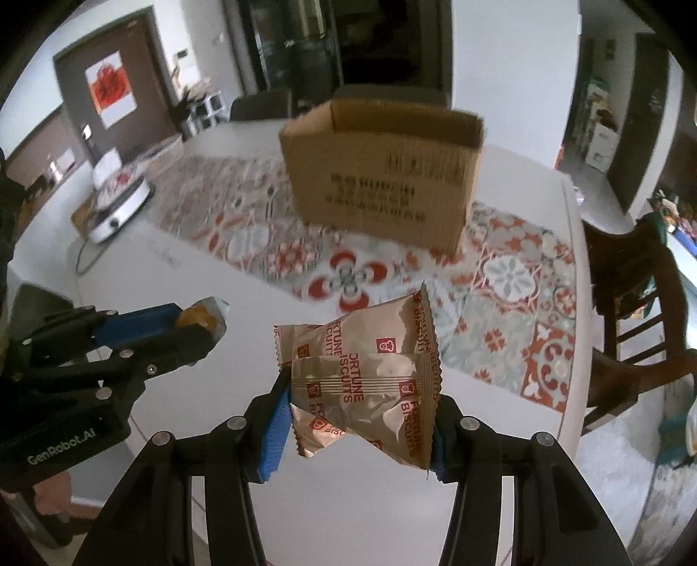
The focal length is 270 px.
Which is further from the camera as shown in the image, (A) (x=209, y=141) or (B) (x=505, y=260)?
(A) (x=209, y=141)

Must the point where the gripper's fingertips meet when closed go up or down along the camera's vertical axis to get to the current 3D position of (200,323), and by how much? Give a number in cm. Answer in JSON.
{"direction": "up", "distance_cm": 2.4}

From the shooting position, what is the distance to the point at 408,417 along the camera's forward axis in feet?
0.263

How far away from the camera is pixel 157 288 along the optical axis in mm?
355

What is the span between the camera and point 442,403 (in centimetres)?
8.2

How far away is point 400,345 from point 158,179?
97.3cm

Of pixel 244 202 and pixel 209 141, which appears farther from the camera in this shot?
pixel 209 141

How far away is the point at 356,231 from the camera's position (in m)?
0.358

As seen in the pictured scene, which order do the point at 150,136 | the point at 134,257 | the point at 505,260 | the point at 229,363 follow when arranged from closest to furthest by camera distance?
the point at 229,363 < the point at 505,260 < the point at 134,257 < the point at 150,136

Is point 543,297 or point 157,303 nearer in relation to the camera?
point 543,297

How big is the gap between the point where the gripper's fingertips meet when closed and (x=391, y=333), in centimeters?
4.8

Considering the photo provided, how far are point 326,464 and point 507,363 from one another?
201mm

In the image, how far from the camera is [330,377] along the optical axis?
0.294ft

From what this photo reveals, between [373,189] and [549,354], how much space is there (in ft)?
0.900

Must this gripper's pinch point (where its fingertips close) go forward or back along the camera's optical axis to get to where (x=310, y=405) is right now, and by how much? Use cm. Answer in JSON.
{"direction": "back", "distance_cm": 3.7}

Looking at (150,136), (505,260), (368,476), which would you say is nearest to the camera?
(368,476)

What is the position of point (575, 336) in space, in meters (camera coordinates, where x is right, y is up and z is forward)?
(0.268, -0.044, 0.238)

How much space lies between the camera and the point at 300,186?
1.068 ft

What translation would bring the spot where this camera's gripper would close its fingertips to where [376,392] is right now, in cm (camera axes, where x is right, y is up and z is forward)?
(0.7, 0.6, -4.5)

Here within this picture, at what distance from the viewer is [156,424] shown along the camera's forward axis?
0.229 meters

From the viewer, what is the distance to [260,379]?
0.845 ft

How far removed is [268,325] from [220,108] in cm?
233.2

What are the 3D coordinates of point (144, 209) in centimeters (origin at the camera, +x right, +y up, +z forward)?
(-57.5, 25.0, 54.5)

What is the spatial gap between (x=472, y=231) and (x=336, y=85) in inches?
63.53

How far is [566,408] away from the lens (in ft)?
0.643

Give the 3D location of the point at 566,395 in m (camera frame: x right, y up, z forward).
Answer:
(0.226, -0.101, 0.204)

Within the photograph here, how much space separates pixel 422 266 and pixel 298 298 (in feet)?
0.507
